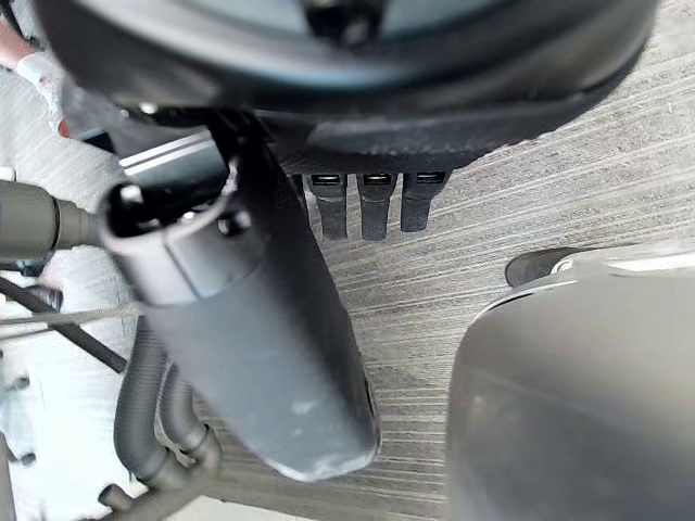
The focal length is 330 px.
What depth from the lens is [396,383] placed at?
0.67 metres

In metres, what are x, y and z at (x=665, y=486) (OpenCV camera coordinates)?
(0.083, 0.059, 0.084)

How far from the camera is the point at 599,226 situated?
0.50m

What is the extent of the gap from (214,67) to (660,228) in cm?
63.1

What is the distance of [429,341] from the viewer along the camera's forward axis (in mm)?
631

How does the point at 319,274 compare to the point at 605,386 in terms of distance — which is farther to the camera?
the point at 605,386

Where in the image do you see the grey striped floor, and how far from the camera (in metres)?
[565, 217], 0.521 metres

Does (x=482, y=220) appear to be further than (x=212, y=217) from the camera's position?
Yes

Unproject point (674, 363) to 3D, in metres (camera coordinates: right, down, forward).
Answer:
(0.109, 0.033, 0.109)

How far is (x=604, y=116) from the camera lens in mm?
492

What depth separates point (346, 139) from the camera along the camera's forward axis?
2.29 inches

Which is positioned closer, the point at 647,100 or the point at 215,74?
the point at 215,74

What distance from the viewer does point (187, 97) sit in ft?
0.15

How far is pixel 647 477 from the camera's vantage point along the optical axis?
88 mm

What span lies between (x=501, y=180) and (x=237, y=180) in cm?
59.3

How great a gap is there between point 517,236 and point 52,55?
1.971 feet

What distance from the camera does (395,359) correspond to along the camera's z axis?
66.4 centimetres

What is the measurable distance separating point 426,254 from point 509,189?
0.590 feet
